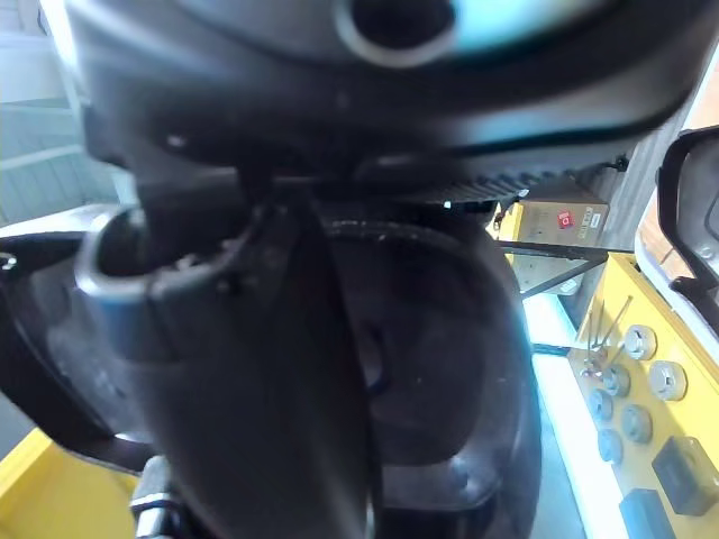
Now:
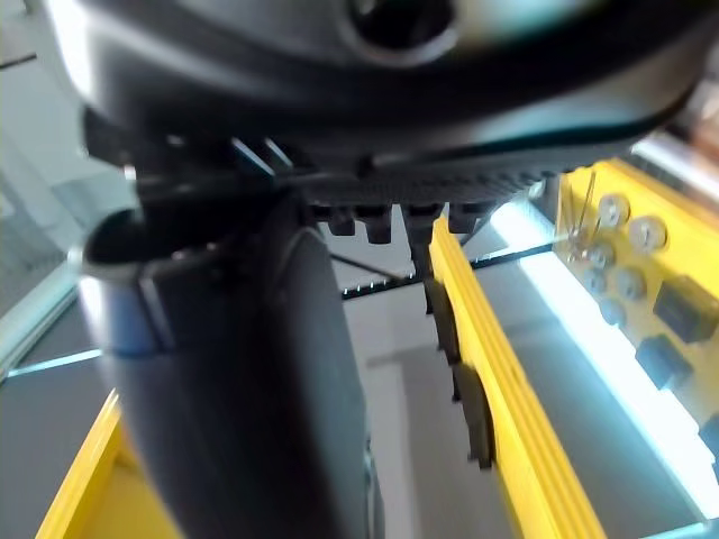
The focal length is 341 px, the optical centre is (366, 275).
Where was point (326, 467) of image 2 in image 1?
on the gripper
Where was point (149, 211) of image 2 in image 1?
on the gripper
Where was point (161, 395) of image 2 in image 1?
on the gripper
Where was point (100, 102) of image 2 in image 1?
on the gripper
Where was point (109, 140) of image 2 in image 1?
on the gripper
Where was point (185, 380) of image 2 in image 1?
on the gripper
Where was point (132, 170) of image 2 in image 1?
on the gripper
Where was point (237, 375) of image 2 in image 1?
on the gripper
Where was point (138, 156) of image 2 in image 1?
on the gripper
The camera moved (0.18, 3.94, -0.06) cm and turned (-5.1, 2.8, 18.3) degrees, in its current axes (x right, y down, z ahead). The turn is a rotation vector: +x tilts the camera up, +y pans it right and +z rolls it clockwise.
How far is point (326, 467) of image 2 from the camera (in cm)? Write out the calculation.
Same point in image 1: it moves with the camera, so can't triangulate
Depth ≈ 6.7 cm
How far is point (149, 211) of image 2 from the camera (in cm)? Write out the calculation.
Same point in image 1: it moves with the camera, so can't triangulate
Depth ≈ 6.2 cm
